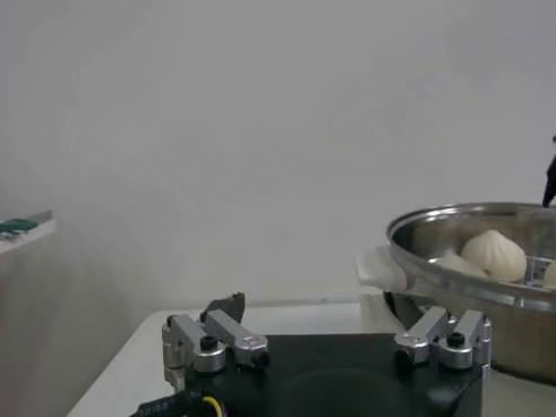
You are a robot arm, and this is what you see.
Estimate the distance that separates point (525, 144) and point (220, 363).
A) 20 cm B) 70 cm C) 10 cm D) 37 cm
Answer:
B
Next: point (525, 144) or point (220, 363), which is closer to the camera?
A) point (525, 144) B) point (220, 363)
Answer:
B
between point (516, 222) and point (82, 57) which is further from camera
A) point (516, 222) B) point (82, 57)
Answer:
B
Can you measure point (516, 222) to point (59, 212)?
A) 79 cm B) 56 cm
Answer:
A
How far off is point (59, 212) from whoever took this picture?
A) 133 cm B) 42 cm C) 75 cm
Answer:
C
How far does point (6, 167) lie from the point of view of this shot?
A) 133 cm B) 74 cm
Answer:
B
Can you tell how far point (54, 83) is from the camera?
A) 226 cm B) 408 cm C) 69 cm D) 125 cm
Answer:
C
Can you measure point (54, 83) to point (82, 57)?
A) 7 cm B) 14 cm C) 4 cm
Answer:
A
